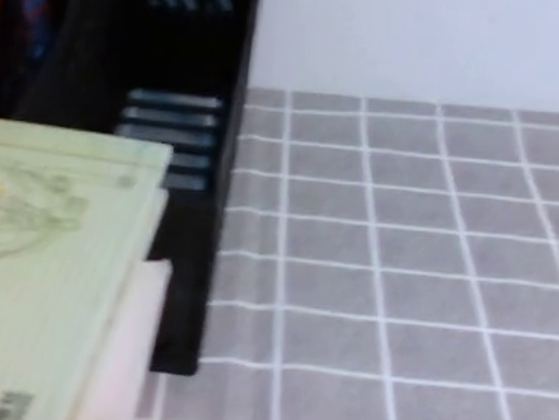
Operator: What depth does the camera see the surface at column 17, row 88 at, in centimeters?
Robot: Approximately 49 centimeters
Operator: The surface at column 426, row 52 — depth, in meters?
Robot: Approximately 0.60 meters
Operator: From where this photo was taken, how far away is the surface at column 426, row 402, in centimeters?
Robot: Approximately 39 centimeters
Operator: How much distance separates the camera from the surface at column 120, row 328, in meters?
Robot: Approximately 0.25 meters
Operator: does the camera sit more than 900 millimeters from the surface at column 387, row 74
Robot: No
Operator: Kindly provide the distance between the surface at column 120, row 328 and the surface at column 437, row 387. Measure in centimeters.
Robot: Approximately 19 centimeters
